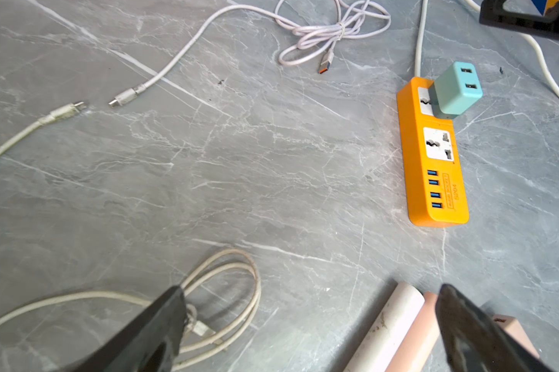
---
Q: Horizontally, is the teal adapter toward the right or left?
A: Right
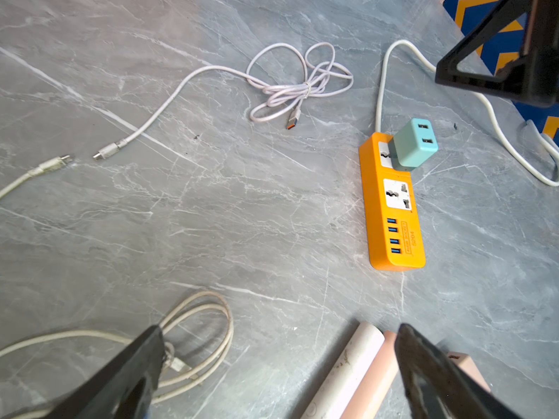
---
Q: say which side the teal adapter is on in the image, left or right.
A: Right
